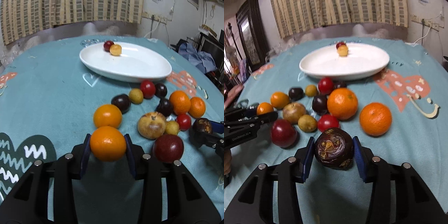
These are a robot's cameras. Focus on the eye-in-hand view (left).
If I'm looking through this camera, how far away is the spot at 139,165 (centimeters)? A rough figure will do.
7 cm
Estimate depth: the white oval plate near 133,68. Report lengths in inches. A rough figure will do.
10 in
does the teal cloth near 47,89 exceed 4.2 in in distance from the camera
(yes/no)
yes
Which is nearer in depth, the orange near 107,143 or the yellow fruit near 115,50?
the orange
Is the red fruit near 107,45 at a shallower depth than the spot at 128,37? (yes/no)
yes
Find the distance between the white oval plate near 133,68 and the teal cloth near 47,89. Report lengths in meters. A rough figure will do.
0.22 m
